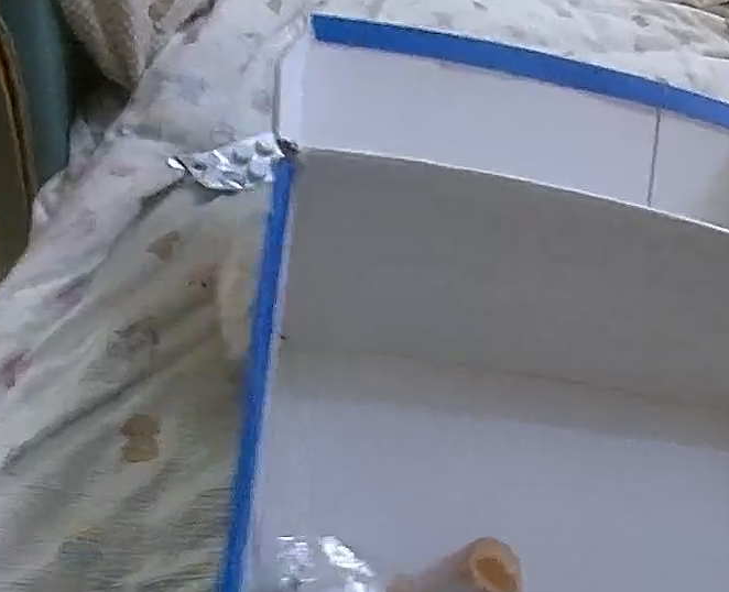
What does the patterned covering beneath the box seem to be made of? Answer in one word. Fabric
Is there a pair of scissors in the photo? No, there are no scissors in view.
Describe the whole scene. An open white box with blue edging sits on a patterned, wrinkled cloth. A shiny silver blister pack lies by the box's corner. At the bottom, there is something shiny and a rounded orange-tan object with a hollow-looking end.
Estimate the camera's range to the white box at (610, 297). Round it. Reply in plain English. Roughly 28cm from the viewpoint.
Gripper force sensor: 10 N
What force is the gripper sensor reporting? The gripper force sensor reads 10 N.
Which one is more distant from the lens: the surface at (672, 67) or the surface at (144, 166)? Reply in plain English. The surface at (672, 67), by depth.
